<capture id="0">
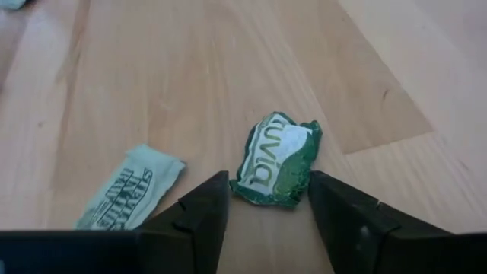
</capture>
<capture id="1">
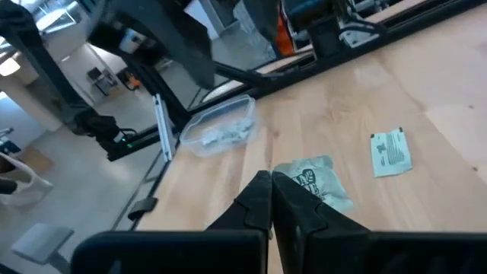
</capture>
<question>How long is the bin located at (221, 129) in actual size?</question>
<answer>about 0.137m</answer>
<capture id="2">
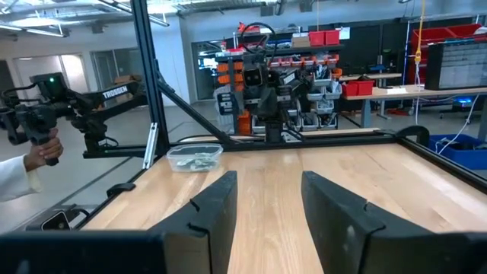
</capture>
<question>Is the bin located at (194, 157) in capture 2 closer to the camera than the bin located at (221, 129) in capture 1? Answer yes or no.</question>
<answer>no</answer>
